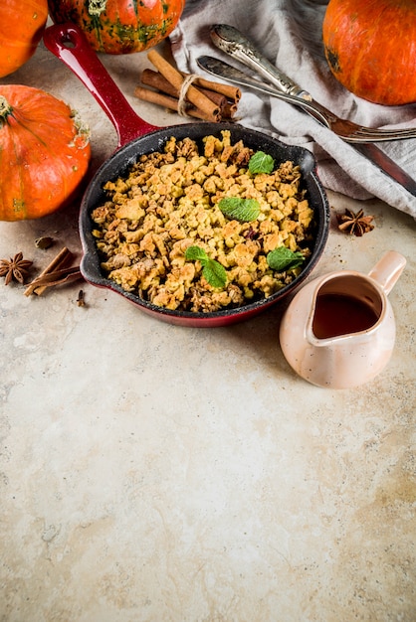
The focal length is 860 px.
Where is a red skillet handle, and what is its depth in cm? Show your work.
Location: (96, 79)
Opposite edges: (54, 25), (139, 135)
Apparent size = sqrt((139 - 54)^2 + (135 - 25)^2) = 139 px
Physical size: about 11.6 cm
Distance from the camera = focal length * physical size / apparent size = 860 * 11.6 / 139 = 71.8 cm
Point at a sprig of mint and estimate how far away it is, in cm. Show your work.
Location: (208, 266)
Opposite edges: (188, 246), (225, 283)
Apparent size = sqrt((225 - 188)^2 + (283 - 246)^2) = 52 px
Physical size: about 3.8 cm
Distance from the camera = focal length * physical size / apparent size = 860 * 3.8 / 52 = 62.8 cm
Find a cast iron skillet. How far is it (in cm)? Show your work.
Location: (154, 140)
Opposite edges: (44, 36), (286, 295)
Apparent size = sqrt((286 - 44)^2 + (295 - 36)^2) = 354 px
Physical size: about 28.9 cm
Distance from the camera = focal length * physical size / apparent size = 860 * 28.9 / 354 = 70.2 cm
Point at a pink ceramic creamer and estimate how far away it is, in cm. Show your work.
Location: (342, 325)
Opposite edges: (302, 377), (399, 253)
Apparent size = sqrt((399 - 302)^2 + (377 - 253)^2) = 157 px
Physical size: about 11.0 cm
Distance from the camera = focal length * physical size / apparent size = 860 * 11.0 / 157 = 60.3 cm
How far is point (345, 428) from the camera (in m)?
0.629
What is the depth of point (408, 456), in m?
0.619
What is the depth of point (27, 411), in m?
0.641
